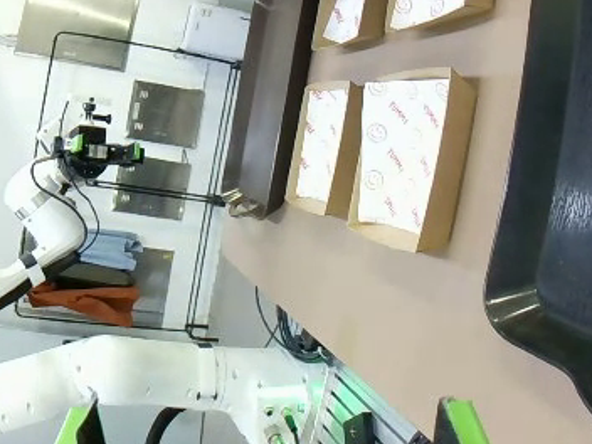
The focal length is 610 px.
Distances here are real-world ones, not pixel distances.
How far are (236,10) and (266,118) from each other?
144.99 inches

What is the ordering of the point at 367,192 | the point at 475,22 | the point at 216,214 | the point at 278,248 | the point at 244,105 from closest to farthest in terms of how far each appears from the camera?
1. the point at 475,22
2. the point at 367,192
3. the point at 278,248
4. the point at 244,105
5. the point at 216,214

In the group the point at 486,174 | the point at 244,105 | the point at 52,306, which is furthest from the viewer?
the point at 52,306

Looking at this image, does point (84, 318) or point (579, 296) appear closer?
point (579, 296)

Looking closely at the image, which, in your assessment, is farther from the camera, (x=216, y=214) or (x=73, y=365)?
(x=216, y=214)

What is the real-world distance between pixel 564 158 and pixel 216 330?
13.365 feet

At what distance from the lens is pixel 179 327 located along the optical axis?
14.492 feet

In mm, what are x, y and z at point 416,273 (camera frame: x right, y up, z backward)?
(102, -43, -509)

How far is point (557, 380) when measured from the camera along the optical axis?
0.337 meters

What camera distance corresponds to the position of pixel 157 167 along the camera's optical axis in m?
4.286

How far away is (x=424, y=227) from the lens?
465 millimetres

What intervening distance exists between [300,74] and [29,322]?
3883mm

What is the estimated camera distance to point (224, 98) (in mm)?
4377

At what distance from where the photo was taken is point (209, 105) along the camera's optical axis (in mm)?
4350

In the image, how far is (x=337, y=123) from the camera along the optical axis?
2.152ft

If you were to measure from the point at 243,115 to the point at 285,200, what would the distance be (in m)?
0.292

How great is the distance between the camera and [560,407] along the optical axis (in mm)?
330

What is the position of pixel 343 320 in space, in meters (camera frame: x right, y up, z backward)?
(0.050, -0.101, -0.621)

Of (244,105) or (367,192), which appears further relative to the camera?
(244,105)

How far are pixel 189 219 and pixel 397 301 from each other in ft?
12.959

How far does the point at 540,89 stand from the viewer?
14.15 inches

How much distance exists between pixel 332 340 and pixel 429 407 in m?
0.194

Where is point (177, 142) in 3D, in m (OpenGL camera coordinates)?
(-0.848, 0.579, -4.312)
